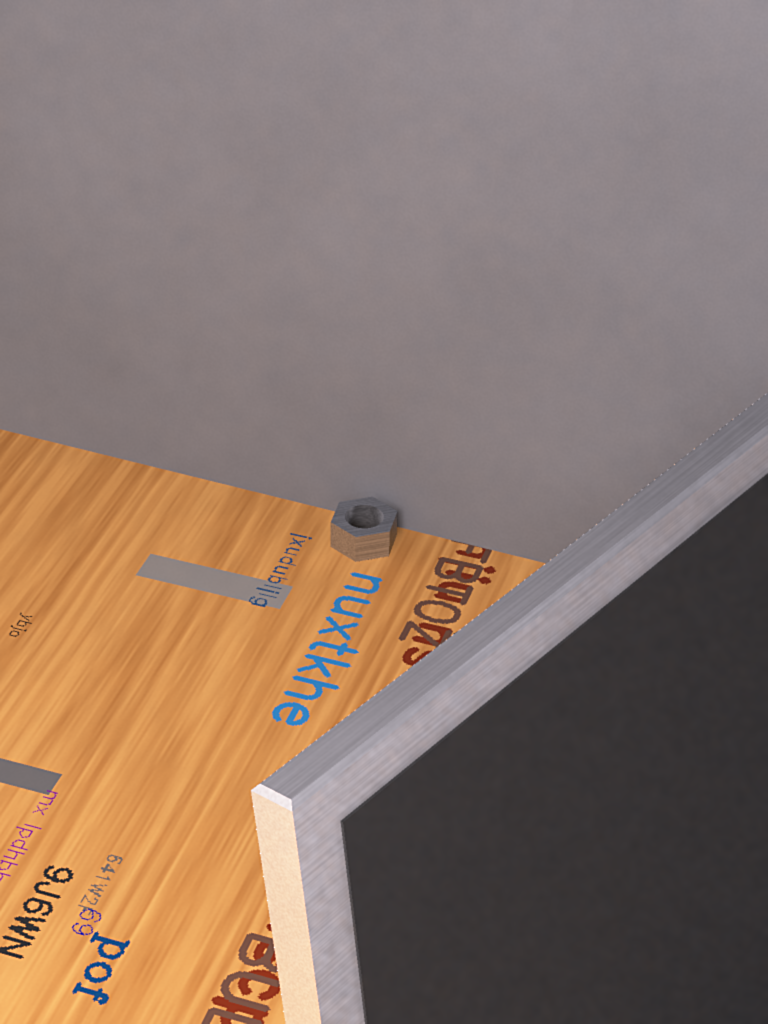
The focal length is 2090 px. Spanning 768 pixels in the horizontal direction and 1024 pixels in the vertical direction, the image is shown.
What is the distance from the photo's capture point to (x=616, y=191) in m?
0.582

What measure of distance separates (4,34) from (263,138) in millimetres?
86

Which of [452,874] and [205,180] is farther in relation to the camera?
[205,180]

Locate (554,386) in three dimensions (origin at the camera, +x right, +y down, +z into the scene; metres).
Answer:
(0.051, -0.038, 0.627)

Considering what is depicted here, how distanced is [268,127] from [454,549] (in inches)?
5.87

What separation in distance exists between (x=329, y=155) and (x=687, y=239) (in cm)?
10.7

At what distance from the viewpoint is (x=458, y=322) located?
62.6 centimetres

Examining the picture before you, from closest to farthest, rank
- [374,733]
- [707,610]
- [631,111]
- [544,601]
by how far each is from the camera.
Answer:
[374,733] < [544,601] < [707,610] < [631,111]

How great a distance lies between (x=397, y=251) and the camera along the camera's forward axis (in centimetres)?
62.0

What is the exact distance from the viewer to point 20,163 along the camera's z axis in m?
0.651

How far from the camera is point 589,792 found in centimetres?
35.5

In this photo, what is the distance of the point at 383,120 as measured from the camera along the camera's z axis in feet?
1.955

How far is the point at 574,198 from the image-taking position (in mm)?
588

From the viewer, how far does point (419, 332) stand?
63.3 cm

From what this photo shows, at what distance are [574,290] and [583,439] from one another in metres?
0.051

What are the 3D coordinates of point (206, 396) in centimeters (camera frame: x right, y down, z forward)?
(-5.7, -3.7, 67.8)

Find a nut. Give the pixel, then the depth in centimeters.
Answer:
[363,529], 66.2 centimeters

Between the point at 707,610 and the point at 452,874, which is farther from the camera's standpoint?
the point at 707,610
